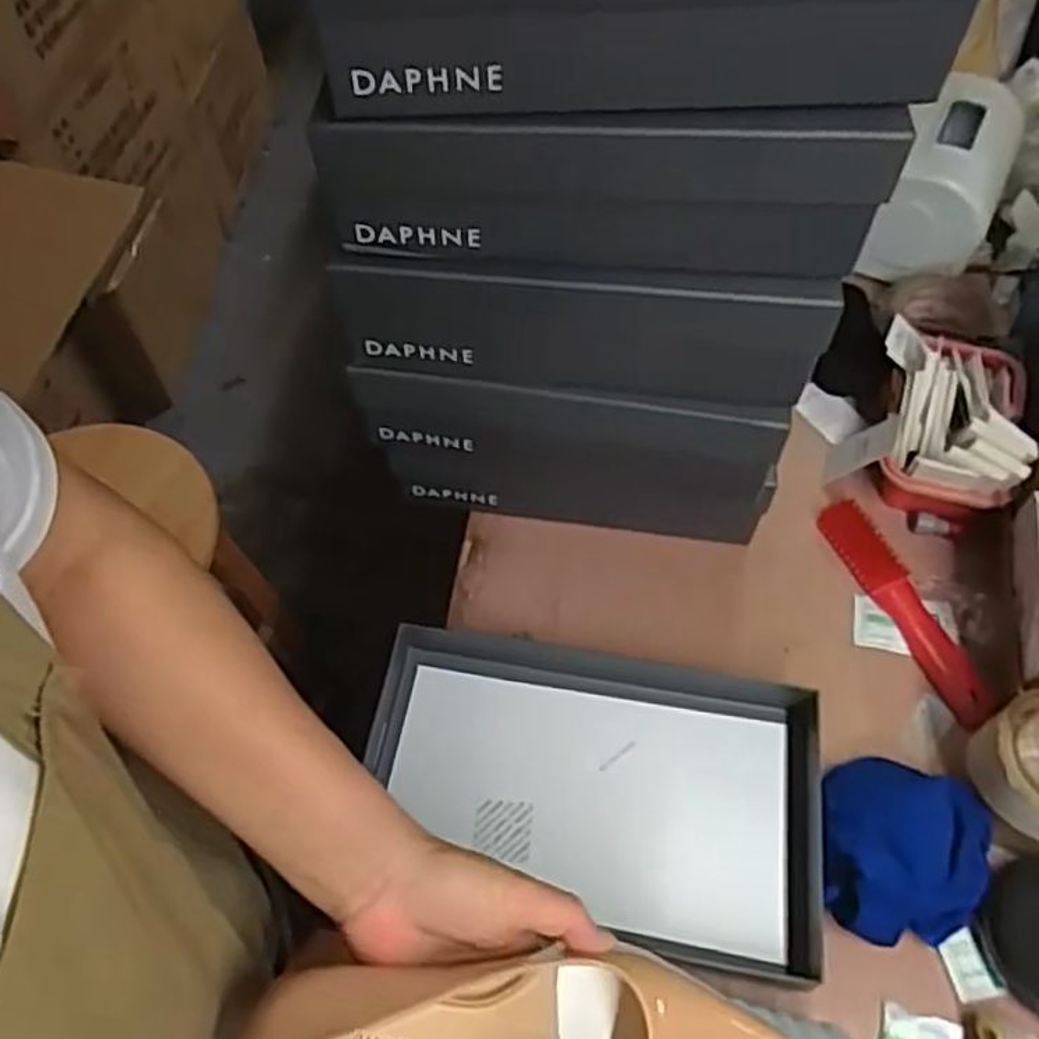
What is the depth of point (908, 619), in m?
0.674
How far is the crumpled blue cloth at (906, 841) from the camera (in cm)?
57.1
